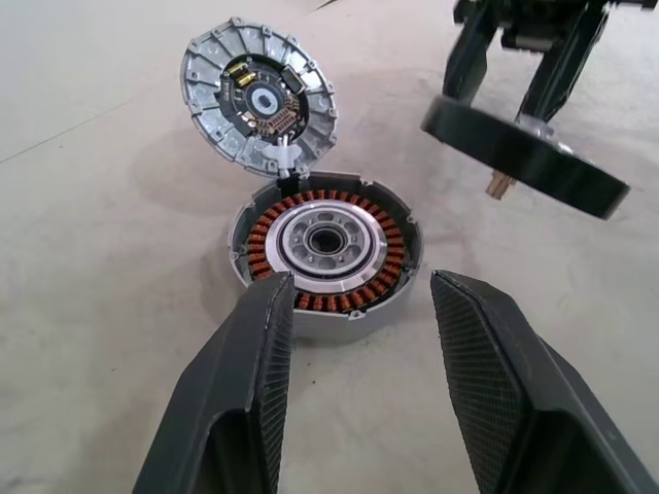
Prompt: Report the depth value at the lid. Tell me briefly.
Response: It's 21.3 centimetres away.

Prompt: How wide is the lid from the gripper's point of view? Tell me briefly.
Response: 8.2 centimetres

